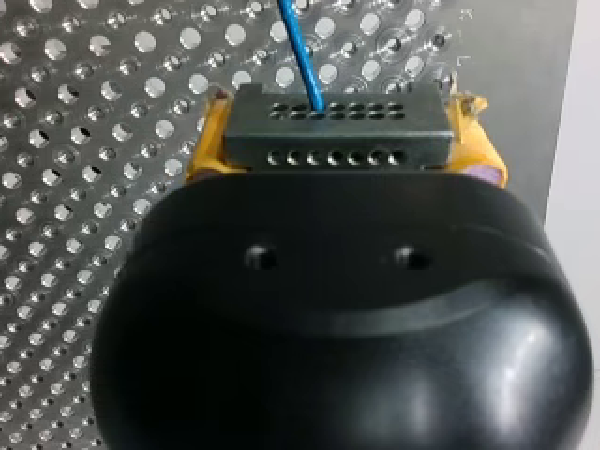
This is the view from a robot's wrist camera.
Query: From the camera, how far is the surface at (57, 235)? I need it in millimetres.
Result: 283 millimetres
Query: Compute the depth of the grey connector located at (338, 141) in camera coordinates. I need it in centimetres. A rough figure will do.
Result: 11 centimetres
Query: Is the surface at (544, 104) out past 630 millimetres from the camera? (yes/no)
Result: no
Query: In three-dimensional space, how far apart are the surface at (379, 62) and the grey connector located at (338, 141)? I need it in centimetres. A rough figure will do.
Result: 16 centimetres
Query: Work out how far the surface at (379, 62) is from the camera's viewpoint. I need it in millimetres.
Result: 255 millimetres
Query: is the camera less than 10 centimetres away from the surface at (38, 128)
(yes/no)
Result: no
